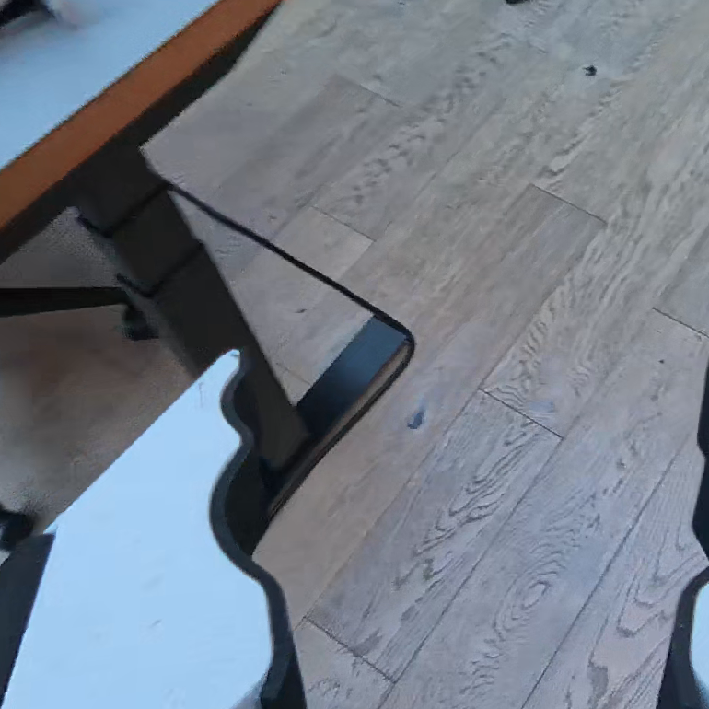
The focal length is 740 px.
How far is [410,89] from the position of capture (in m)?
1.614

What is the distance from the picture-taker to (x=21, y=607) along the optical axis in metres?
0.083

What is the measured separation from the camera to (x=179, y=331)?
82.9cm

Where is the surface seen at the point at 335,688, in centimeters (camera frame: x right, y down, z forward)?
(-2.0, 47.6, 103.1)

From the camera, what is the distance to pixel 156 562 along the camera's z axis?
3.42 inches

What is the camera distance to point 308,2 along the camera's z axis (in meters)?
1.796

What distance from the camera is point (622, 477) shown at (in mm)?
1109

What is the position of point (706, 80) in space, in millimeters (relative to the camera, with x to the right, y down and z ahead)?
(748, -572, 1506)

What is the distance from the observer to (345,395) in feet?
4.082

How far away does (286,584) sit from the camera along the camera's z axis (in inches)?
44.14

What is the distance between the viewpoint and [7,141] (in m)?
0.528
